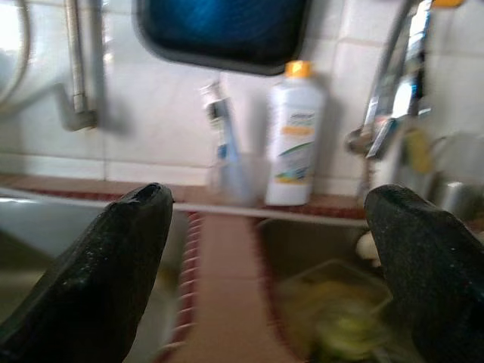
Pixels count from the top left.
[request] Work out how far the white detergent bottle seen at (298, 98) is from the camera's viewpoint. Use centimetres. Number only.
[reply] 46
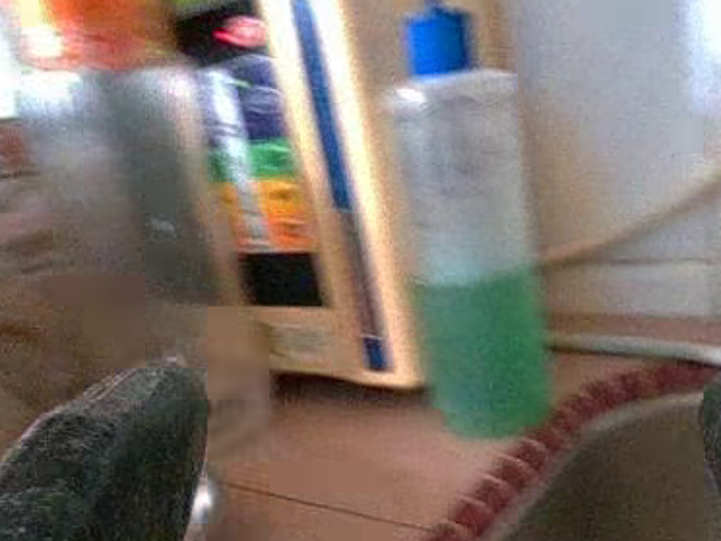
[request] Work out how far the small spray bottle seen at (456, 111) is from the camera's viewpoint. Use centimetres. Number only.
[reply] 33
